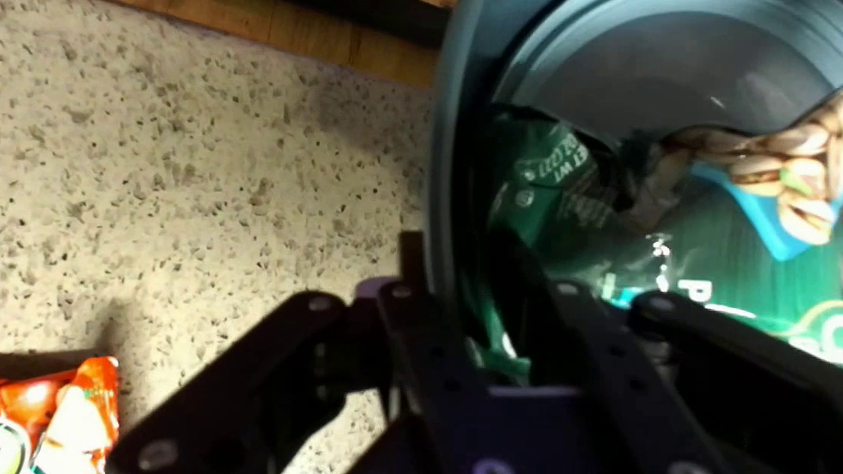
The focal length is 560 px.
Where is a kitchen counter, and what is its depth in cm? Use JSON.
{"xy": [175, 171], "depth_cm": 23.6}
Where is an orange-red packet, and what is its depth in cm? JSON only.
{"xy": [0, 429], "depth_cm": 20.4}
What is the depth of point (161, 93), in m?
0.237
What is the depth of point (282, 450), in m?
0.104
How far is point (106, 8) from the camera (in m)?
0.234
